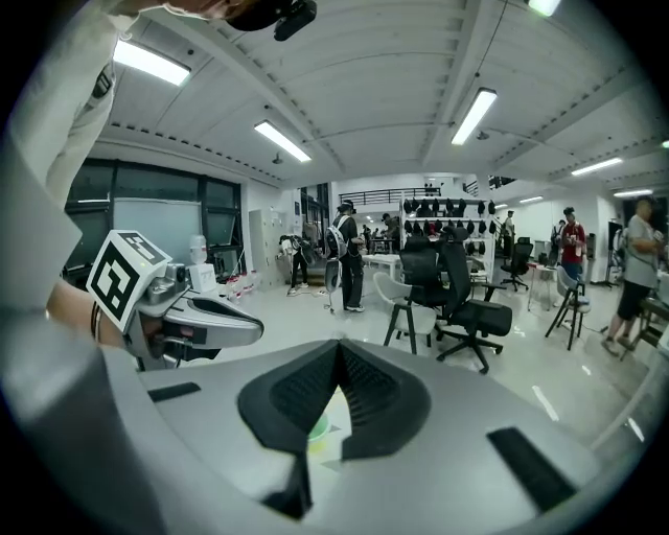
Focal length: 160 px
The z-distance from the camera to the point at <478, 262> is 2.51 meters.
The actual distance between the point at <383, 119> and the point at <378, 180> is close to 4.67 meters.
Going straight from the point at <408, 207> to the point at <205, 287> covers 3.81 meters.
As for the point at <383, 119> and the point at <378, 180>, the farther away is the point at <378, 180>.
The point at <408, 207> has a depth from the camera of 2.84 meters.
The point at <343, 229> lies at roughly 1.95 meters from the camera.
